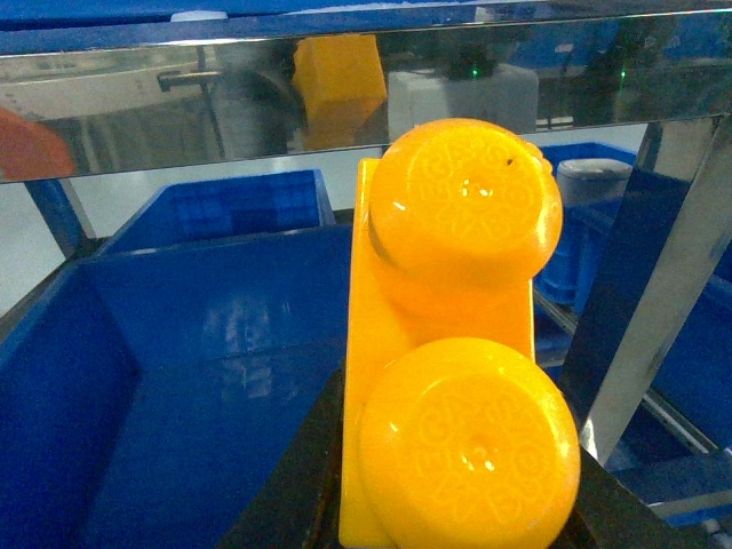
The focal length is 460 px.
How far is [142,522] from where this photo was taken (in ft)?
1.42

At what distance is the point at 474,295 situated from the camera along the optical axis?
67 mm

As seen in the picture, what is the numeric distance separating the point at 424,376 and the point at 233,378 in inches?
22.68

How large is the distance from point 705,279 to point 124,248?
2.282 feet

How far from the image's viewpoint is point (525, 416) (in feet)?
0.19

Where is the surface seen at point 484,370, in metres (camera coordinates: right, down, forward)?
(0.015, 0.011, 0.061)

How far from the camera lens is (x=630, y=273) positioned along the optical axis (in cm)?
23.8

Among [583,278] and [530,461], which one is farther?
[583,278]

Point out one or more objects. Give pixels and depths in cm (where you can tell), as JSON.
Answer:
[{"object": "deep bright-blue plastic crate", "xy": [173, 367], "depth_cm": 62.1}, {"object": "steel shelf rail", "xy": [173, 103]}]

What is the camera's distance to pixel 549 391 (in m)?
0.06

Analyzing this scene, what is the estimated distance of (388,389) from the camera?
0.211 ft

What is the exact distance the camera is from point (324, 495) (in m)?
0.06

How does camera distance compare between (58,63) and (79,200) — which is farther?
(79,200)

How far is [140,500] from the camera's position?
45.2cm

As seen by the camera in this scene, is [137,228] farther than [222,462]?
Yes

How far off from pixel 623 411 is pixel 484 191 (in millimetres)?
289

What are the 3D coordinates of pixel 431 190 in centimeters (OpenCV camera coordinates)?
(0.8, -1.3, 6.0)
